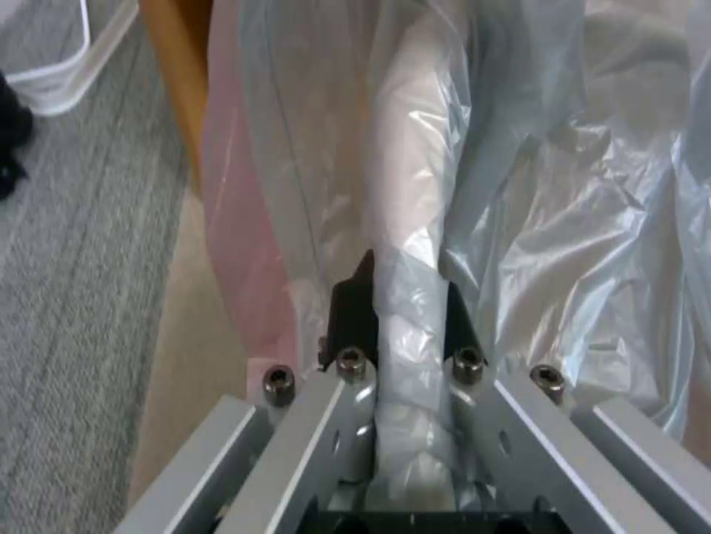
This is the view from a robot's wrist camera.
Query: Please identify which of the spot at pixel (89, 243) and the spot at pixel (113, 406) is nearest the camera. Format: JSON
Result: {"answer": "spot at pixel (113, 406)"}
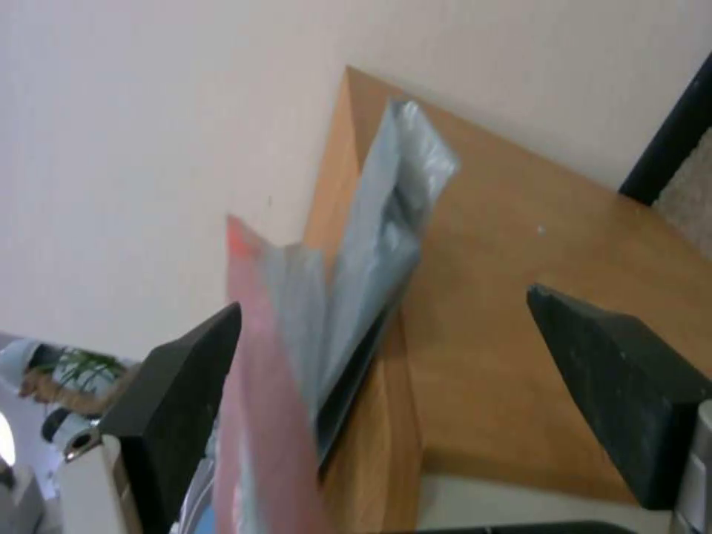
Query: Please identify which of the spot at pixel (464, 338) and the spot at pixel (282, 91) is nearest the camera. Format: JSON
Result: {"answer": "spot at pixel (464, 338)"}
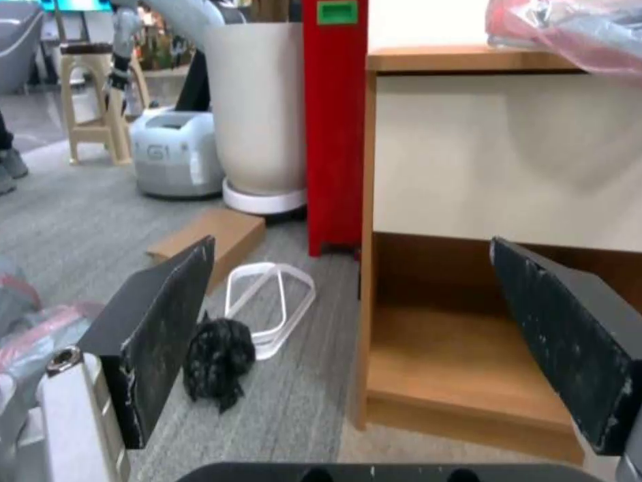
Query: Please identify which of the spot at pixel (223, 82) and the spot at pixel (218, 375) is nearest the camera. Format: JSON
Result: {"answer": "spot at pixel (218, 375)"}
